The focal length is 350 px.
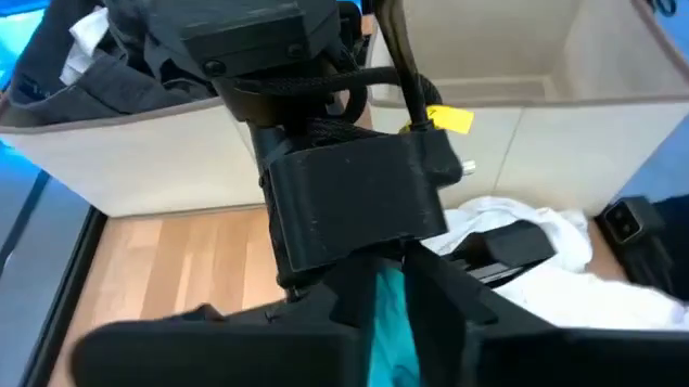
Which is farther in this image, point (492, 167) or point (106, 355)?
point (492, 167)

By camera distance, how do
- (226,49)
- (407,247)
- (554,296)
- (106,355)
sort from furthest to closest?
(554,296) > (226,49) > (407,247) > (106,355)

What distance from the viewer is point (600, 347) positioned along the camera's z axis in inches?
1.30

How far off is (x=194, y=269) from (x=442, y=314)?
19.48 inches

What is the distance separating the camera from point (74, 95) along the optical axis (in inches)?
15.89

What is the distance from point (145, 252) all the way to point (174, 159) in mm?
172

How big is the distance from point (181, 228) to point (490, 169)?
451mm

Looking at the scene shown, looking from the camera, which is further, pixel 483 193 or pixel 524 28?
pixel 524 28

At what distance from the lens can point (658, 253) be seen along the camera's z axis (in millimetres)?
384

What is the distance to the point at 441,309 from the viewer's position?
0.07 meters

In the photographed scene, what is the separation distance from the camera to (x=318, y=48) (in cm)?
12.5

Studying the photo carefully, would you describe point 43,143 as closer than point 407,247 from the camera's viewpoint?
No

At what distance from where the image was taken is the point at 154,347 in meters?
0.04

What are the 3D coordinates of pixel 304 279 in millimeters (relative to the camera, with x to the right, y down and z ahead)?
(-14, 30, 124)

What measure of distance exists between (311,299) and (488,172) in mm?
376

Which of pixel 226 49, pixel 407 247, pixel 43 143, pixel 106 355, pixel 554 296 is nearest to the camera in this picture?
pixel 106 355

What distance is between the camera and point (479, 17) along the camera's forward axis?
1.782 ft

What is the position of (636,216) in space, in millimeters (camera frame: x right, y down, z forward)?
(337, 26, 397)

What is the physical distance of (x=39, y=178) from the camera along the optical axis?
195.0 centimetres

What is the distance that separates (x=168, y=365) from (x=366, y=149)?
86mm

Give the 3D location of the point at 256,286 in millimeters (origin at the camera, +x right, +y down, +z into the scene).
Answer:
(-118, 125, 470)

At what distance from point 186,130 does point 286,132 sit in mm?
298

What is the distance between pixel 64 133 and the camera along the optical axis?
401mm
